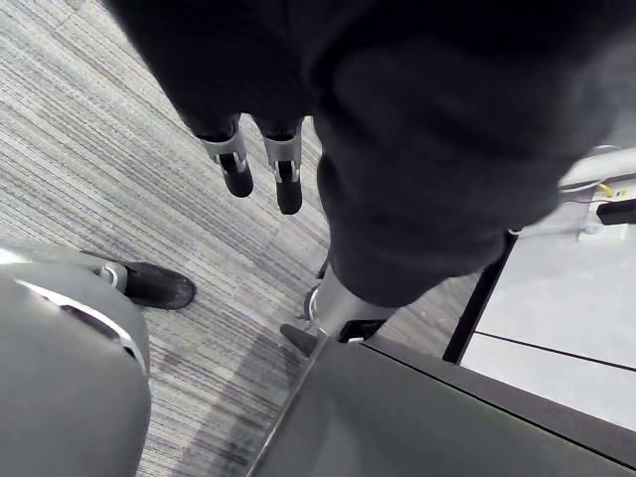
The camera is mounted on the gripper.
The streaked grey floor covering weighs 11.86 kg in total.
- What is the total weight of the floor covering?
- 11.86 kg
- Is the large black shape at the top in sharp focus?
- No, it's blurry
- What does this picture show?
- A wrist camera view of a dark, soft-looking shape and black-tipped, finger-like parts above a streaked grey floor, with grey and white flat surfaces nearby.
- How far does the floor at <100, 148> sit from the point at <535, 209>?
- about 64.8 cm
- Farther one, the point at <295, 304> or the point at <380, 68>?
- the point at <295, 304>
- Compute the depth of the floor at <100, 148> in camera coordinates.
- about 51.6 cm
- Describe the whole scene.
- A large, blurry black shape fills the top of the view, with silver and black finger-like parts sticking out below it. Under them is a grey floor with a streaked pattern, and a smooth grey rounded part sits at the lower left. A dark grey flat surface is at the bottom, and white panels and some cables are at the right.
